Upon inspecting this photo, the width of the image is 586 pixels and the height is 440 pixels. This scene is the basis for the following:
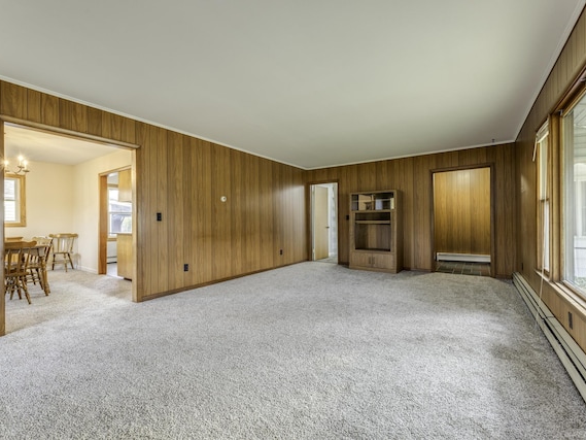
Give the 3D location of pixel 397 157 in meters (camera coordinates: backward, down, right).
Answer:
(-5.81, -1.31, 2.16)

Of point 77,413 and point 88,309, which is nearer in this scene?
point 77,413

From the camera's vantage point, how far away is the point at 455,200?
7.04 metres

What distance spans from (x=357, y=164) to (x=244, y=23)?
15.7 feet

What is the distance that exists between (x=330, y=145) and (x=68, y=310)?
4.46 metres

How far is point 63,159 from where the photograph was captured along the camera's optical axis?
238 inches

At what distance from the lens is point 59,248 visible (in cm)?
622

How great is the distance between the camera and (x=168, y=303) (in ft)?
11.7

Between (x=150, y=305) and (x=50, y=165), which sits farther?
(x=50, y=165)

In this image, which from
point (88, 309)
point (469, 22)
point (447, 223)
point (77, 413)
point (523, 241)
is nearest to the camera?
point (77, 413)

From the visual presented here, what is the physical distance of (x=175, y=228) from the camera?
410 centimetres

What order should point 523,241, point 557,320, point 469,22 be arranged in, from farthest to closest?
1. point 523,241
2. point 557,320
3. point 469,22

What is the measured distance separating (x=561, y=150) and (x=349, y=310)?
2500 millimetres

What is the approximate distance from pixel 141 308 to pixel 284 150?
3570 millimetres

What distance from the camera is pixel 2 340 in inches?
98.0

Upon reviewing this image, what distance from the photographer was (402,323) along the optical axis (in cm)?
281

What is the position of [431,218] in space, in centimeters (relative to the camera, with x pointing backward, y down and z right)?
(-548, -2, 270)

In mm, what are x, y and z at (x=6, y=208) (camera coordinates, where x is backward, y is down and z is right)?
(-5971, -243, -6147)

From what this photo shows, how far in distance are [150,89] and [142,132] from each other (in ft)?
3.47

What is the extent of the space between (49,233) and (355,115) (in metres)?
7.20

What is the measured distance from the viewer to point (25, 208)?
6.12m

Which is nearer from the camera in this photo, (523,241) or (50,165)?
(523,241)

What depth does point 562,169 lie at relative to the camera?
2466 millimetres
